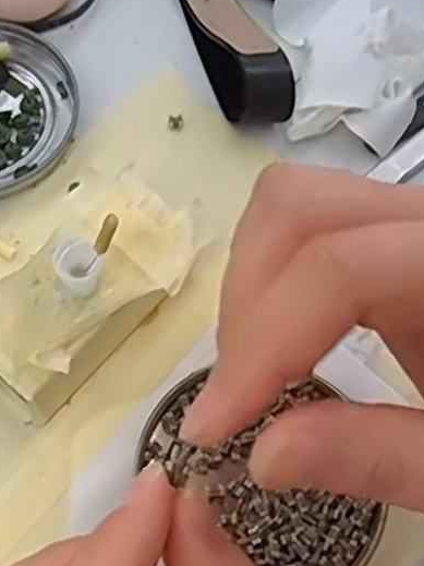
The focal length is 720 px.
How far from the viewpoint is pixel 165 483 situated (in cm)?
14.8

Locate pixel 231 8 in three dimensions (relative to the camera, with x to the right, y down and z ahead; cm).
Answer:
(0.7, -11.2, 30.6)

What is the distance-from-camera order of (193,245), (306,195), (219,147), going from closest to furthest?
(306,195)
(193,245)
(219,147)

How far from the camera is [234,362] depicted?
142 mm

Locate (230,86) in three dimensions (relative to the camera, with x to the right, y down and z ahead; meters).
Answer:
(0.007, -0.077, 0.292)

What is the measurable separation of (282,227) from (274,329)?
0.085 ft

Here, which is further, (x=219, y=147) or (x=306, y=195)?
(x=219, y=147)

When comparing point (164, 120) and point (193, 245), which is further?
point (164, 120)

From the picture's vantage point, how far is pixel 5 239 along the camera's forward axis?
0.870 ft

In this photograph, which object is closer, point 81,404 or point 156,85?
point 81,404

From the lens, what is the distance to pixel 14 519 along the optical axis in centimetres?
22.1

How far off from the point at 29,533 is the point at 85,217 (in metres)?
0.10

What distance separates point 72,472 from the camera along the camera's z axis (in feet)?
0.76

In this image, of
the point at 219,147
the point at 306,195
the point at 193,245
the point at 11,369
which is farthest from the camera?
the point at 219,147

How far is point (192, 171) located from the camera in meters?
0.28

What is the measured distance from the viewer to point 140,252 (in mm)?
231

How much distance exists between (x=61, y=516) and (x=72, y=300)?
6.9 centimetres

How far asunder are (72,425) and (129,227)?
70mm

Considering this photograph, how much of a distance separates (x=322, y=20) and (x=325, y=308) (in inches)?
8.26

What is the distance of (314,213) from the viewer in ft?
0.51

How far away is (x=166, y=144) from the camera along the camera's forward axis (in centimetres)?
28.8

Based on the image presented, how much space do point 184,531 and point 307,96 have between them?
0.611 ft

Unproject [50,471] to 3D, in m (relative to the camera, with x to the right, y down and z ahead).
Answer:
(-0.053, 0.062, 0.231)
